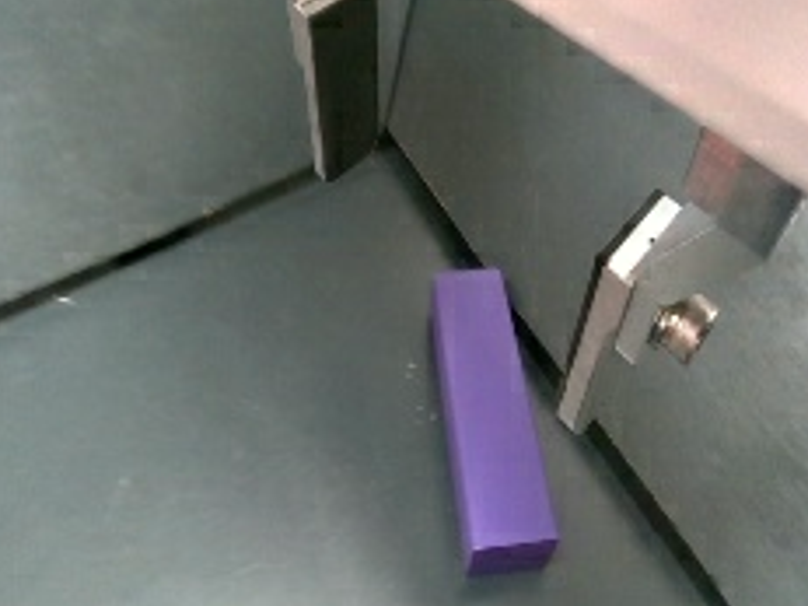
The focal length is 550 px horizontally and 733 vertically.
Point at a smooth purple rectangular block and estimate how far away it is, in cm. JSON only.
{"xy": [505, 516], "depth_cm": 19.7}
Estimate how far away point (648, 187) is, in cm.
22.7
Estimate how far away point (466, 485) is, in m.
0.20
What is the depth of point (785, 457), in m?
0.19
